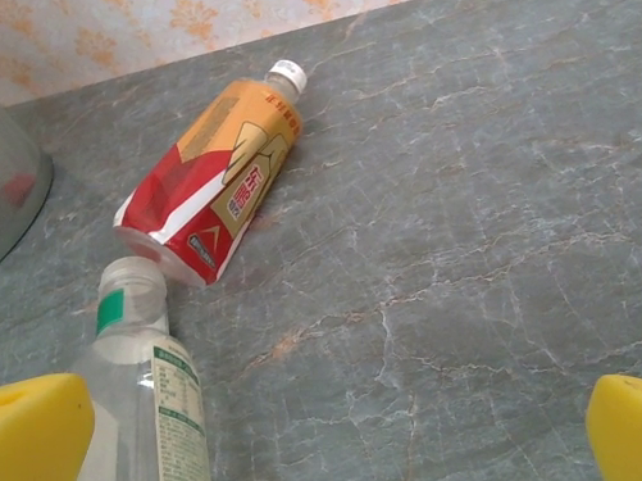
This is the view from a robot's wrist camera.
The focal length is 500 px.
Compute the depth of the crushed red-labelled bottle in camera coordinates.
Roughly 11.8 in
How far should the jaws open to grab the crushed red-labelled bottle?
Roughly 2.7 in
